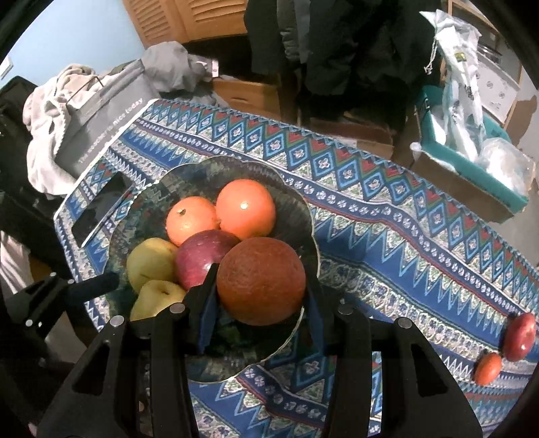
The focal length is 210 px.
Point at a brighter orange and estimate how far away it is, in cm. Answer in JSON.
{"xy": [244, 206], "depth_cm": 19.2}
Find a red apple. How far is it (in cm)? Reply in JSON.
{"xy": [204, 248], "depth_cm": 16.0}
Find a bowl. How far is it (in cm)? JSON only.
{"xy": [238, 345], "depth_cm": 17.8}
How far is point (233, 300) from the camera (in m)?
0.092
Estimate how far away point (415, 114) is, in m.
0.345
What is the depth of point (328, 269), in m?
0.193
